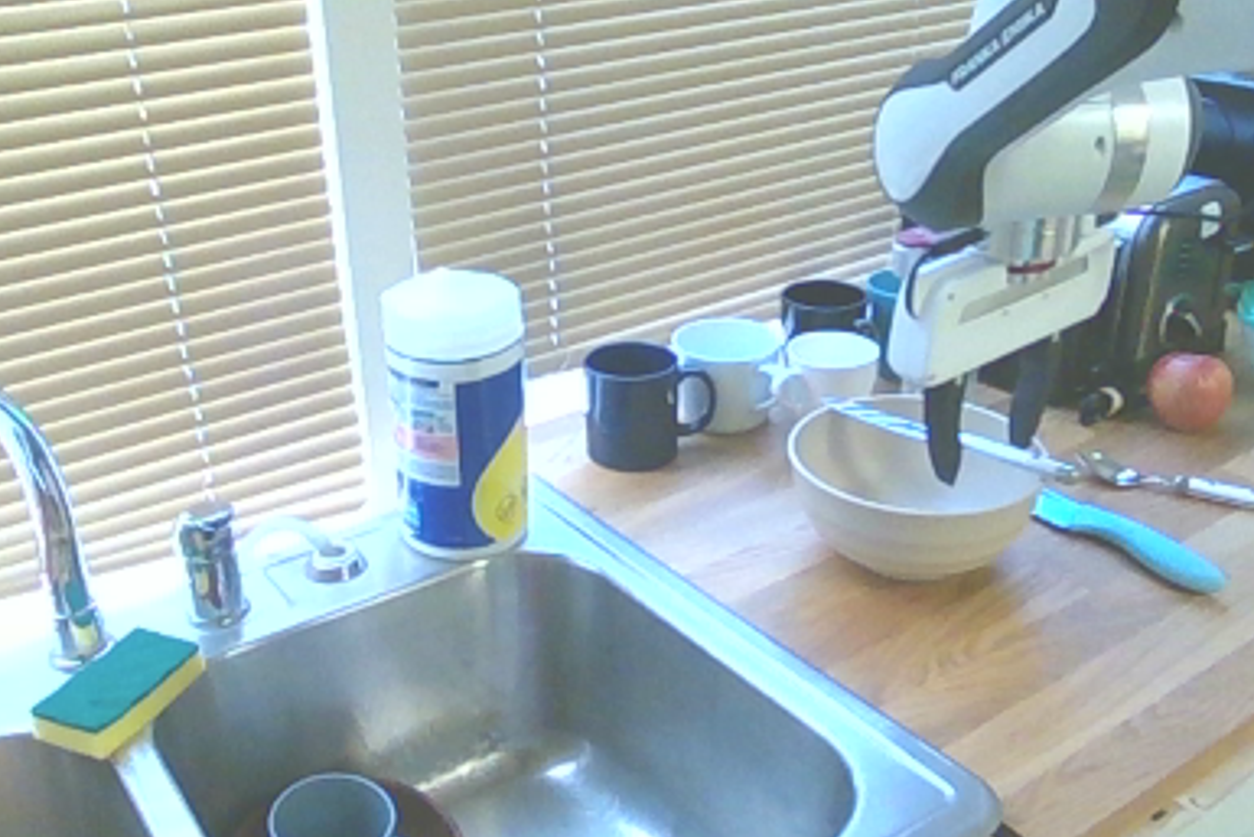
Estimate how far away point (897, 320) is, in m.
0.847
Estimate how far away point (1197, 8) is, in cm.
54.0
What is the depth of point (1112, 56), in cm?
57.2
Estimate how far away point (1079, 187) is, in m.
0.717
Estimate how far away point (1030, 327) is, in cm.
89.1
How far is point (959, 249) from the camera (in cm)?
83.7
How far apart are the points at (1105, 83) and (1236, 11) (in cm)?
6.8
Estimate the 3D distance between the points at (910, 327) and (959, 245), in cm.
6.1
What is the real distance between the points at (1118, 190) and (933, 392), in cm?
20.9
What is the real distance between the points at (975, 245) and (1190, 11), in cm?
31.0
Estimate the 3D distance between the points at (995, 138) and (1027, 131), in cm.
1.6
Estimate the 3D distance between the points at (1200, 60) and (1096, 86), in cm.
4.7
